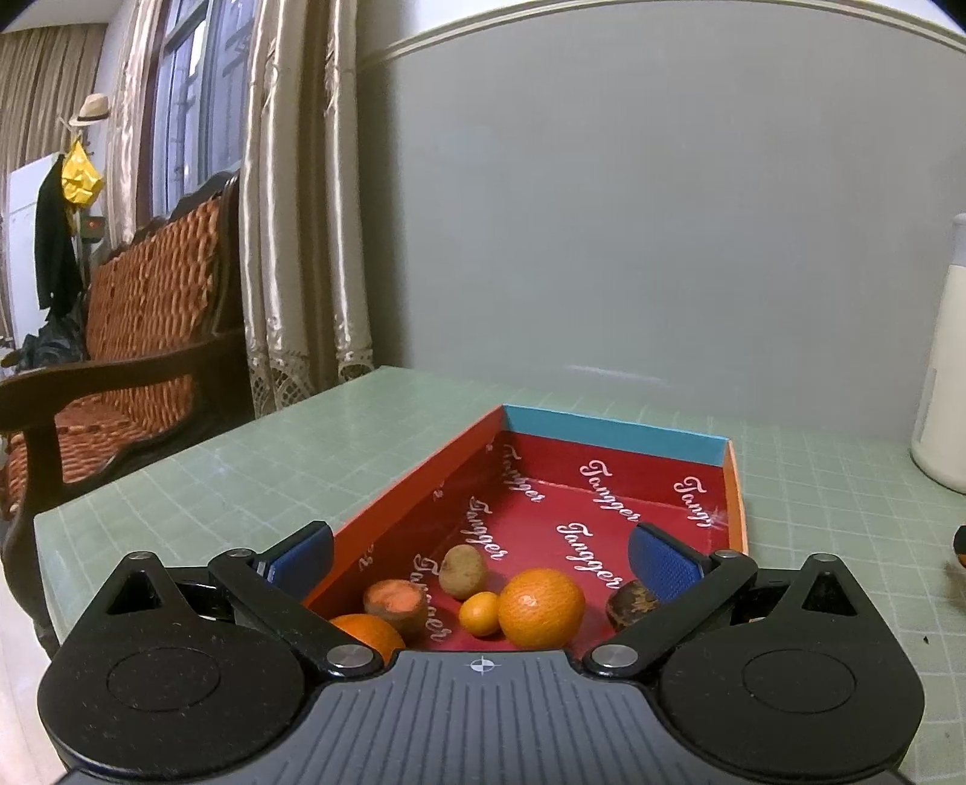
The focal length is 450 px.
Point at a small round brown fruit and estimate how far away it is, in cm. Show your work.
Position in the image: (464, 565)
Opposite edges: (442, 563), (485, 581)
Span in pixels = √((485 − 442)² + (581 − 563)²) = 47 px
True span ≈ 2.3 cm
Depth = focal length × true span ÷ span in pixels = 450 × 2.3 ÷ 47 = 22.0 cm
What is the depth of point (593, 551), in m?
0.247
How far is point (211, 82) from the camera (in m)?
0.965
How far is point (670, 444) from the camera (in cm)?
27.3
